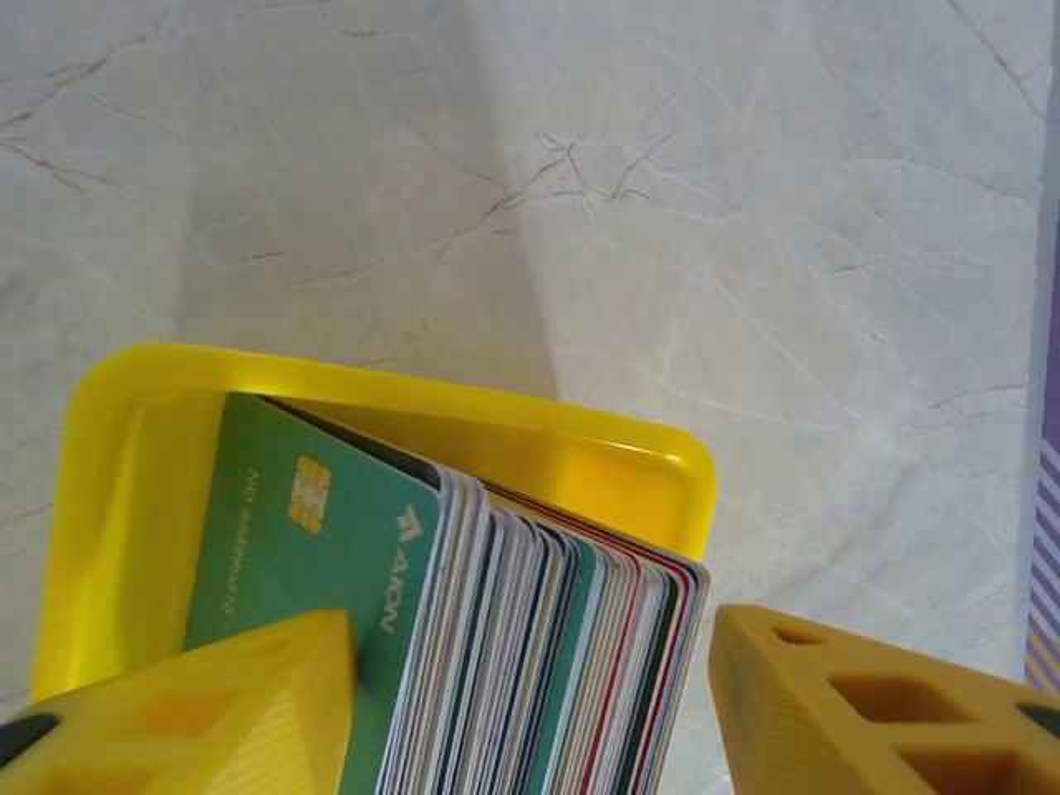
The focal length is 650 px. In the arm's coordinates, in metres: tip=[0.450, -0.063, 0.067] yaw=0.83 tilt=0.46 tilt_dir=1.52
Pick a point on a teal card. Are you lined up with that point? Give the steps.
Teal card: pixel (318, 525)
Going straight down, the gripper lands at: (533, 645)
Offset right in the picture ≈ -0.028 m
Offset up in the picture ≈ 0.019 m
Picture right, in the arm's axes = (cos(yaw), sin(yaw)) = (cos(0.83), sin(0.83)) = (0.675, 0.738)
Picture up, in the arm's axes = (-sin(yaw), cos(yaw)) = (-0.738, 0.675)
Move = offset right × picture right + offset up × picture up = -0.028 × (0.675, 0.738) + 0.019 × (-0.738, 0.675) = (-0.033, -0.008) m
Goal = tip + move = (0.450, -0.063) + (-0.033, -0.008) = (0.417, -0.071) m
Length of the move = √((-0.033)² + (-0.008)²) = 0.034 m
Lined up (within 0.02 m)? 0.034 ≥ 0.02, so no
